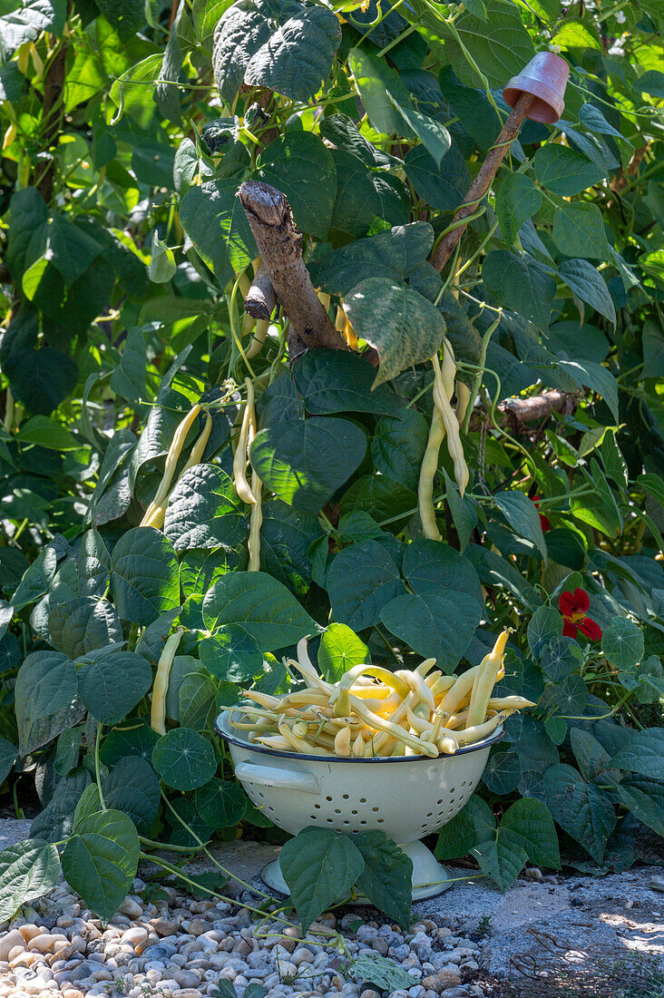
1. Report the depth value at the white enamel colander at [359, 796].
Somewhere near 120.1 centimetres.
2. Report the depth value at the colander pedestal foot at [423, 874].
Somewhere near 128.8 centimetres.
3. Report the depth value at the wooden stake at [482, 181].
Somewhere near 140.6 centimetres.
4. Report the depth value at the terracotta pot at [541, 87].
Somewhere near 132.7 centimetres.
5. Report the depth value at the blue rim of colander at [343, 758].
Somewhere near 118.4 centimetres.
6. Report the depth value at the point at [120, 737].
Somewhere near 136.3 centimetres.
